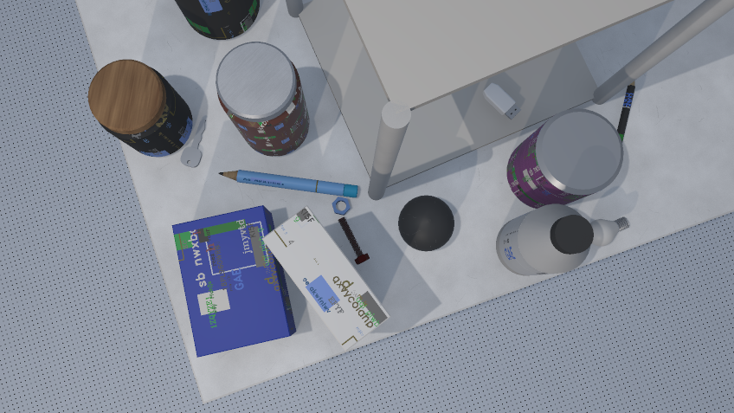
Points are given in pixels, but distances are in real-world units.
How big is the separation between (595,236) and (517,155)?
10.9 cm

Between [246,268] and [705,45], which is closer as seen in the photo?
[246,268]

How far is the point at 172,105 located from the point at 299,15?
0.561 ft

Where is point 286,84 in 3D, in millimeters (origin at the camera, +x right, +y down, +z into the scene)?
(-64, -96, 507)

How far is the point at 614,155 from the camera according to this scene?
53.9cm

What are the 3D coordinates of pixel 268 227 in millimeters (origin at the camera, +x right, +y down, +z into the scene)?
(-88, 19, 579)

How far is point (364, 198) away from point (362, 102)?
96mm

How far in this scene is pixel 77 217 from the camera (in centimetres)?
124.3

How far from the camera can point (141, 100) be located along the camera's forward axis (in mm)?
543

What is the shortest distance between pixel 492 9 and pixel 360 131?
29.0cm

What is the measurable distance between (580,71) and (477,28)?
1.092 ft

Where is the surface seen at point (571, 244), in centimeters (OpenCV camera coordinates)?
(15.7, 2.9, 49.6)

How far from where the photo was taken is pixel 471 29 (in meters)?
0.36

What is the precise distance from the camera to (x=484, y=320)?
1238mm

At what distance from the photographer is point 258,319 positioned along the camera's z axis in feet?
1.84

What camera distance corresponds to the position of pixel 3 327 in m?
1.21

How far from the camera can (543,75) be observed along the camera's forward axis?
2.144 feet

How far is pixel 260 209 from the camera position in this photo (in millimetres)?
572

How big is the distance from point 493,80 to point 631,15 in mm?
287
